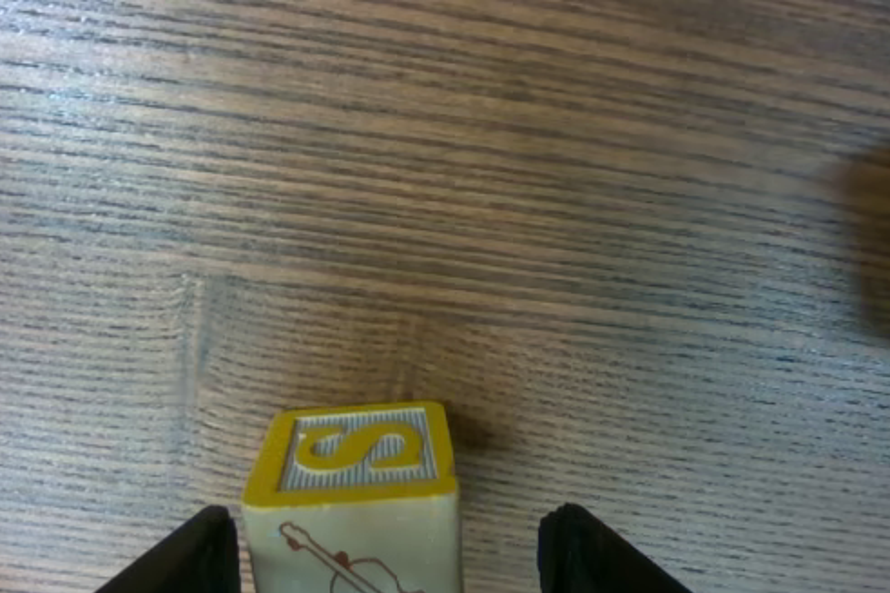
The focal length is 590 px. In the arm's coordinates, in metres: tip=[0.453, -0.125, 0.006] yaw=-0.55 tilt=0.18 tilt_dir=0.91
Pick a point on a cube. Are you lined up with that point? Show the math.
Cube: at (350, 492)
Where the gripper would land: (392, 536)
Gap right in the image: about -0.006 m
Gap up in the image: about 0.016 m
Image right, in the arm's axes = (cos(yaw), sin(yaw)) = (cos(-0.55), sin(-0.55)) = (0.853, -0.523)
Image up, in the arm's axes = (-sin(yaw), cos(yaw)) = (0.523, 0.853)
Move = gap right * image right + gap up * image up = -0.006 * (0.853, -0.523) + 0.016 * (0.523, 0.853) = (0.003, 0.017) m
Target = tip + move = (0.453, -0.125) + (0.003, 0.017) = (0.456, -0.108) m
Length of the move = sqrt(0.003^2 + 0.017^2) = 0.017 m
Lined up (within 0.02 m)? 0.017 < 0.02, so yes
